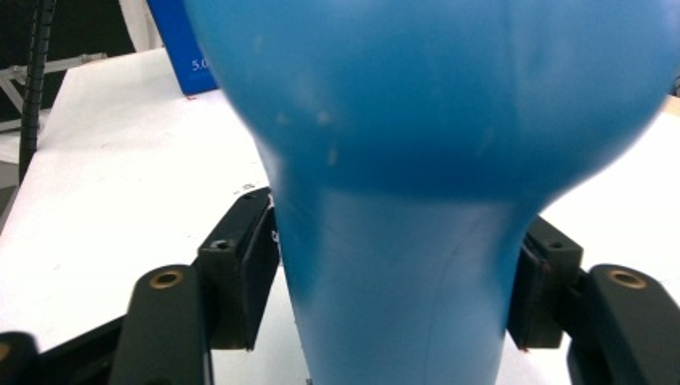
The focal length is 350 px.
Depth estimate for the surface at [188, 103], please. approx. 0.375 m
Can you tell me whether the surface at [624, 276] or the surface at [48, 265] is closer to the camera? the surface at [624, 276]
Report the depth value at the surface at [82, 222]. approx. 0.239 m
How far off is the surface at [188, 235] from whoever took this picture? approx. 0.222 m
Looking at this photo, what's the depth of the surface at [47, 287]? approx. 0.198 m
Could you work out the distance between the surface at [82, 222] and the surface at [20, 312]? approx. 0.068 m
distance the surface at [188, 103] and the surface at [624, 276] approx. 0.394 m
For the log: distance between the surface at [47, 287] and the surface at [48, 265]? approx. 0.020 m
